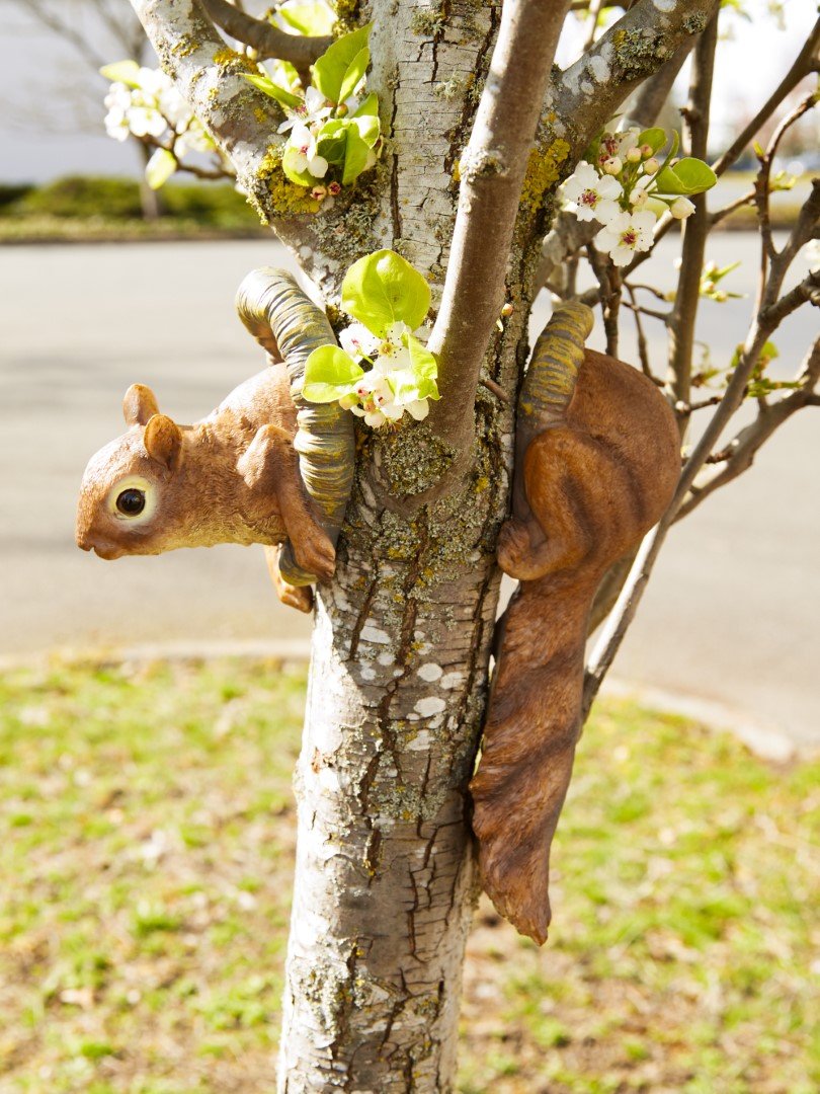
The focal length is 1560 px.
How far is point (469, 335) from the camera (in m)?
0.598
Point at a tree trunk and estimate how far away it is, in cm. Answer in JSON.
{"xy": [402, 658], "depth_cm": 67.8}
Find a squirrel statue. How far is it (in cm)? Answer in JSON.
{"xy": [558, 573], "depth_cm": 68.7}
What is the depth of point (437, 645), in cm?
68.0
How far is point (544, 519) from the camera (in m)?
0.671
